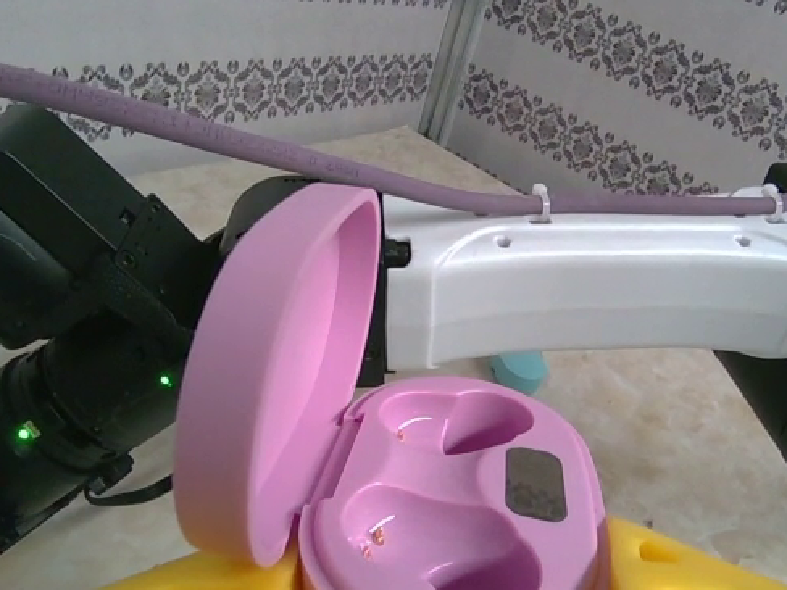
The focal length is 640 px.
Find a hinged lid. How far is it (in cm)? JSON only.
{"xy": [278, 344], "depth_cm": 6.5}
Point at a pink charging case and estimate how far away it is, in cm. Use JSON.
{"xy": [439, 500], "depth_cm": 8.3}
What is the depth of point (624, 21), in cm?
78.9
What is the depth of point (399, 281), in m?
0.216
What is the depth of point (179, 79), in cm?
63.4
